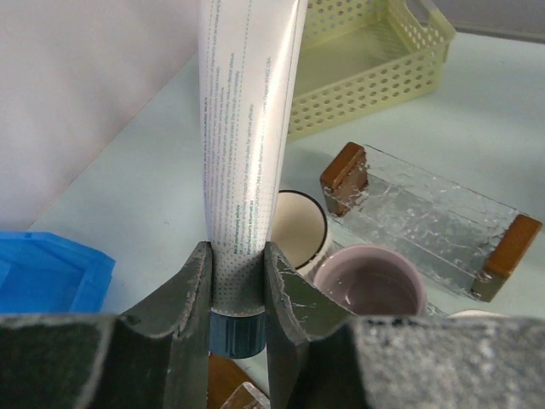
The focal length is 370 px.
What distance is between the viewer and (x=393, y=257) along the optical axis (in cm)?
32.8

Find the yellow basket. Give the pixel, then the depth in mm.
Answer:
(369,94), 478 mm

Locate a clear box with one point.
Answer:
(428, 217)

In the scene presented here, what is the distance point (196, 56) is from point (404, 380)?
783 mm

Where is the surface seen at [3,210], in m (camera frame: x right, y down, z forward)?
(-0.449, 0.009, 0.578)

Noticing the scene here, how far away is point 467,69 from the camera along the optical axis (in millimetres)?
522

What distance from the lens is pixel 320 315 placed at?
0.252ft

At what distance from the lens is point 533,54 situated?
0.505m

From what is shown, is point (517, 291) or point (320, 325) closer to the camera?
point (320, 325)

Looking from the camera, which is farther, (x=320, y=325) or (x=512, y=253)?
(x=512, y=253)

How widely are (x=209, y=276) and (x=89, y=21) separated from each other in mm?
630

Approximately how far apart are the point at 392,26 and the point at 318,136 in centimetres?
23.8

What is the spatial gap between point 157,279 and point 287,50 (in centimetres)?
43.4

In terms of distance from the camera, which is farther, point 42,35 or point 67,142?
point 67,142

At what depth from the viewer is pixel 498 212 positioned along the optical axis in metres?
0.409

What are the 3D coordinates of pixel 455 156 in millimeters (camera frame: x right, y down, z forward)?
(220, -58, 458)

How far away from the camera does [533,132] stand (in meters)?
0.446

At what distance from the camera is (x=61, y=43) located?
0.552 m

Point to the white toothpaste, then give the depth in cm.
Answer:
[249,128], 11.0 cm

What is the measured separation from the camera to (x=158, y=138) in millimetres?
633
